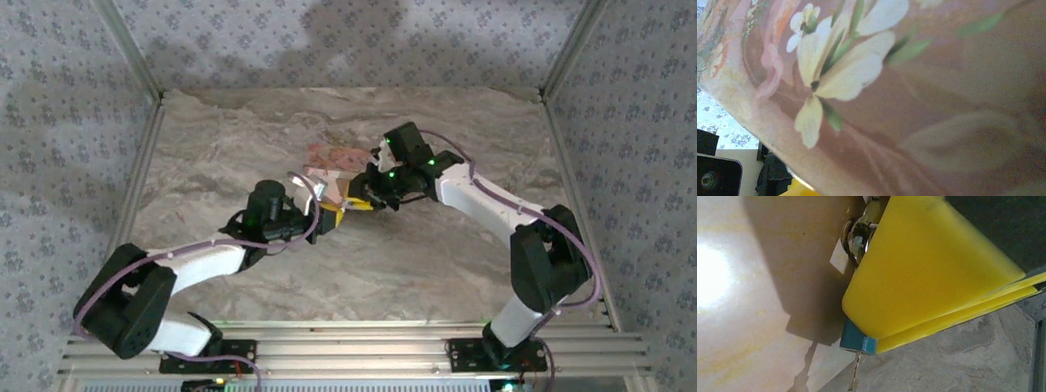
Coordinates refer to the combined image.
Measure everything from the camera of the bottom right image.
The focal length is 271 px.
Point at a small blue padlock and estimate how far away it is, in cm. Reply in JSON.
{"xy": [858, 345], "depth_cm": 8.1}
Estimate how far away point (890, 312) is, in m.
0.072
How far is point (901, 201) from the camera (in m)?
0.063
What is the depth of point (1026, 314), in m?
0.555
